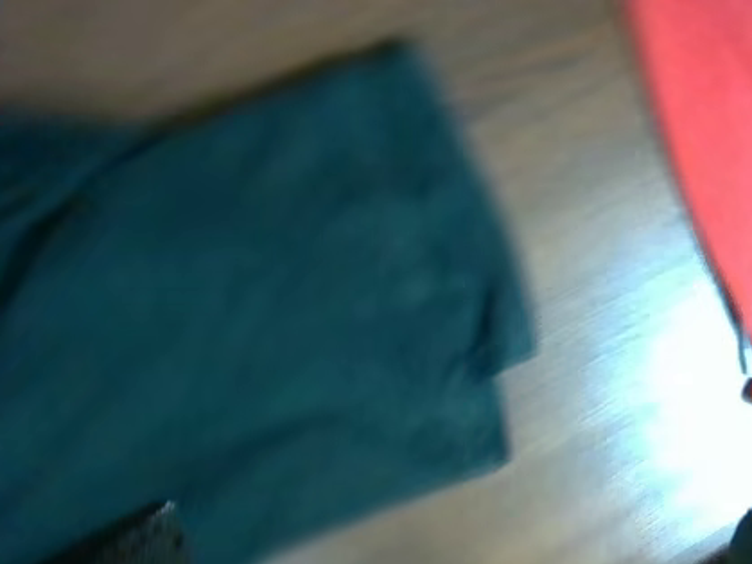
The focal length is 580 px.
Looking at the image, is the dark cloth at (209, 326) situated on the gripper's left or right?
left

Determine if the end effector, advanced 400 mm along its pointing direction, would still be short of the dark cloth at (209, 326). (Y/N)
N.

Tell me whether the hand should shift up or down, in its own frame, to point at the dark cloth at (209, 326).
Down.

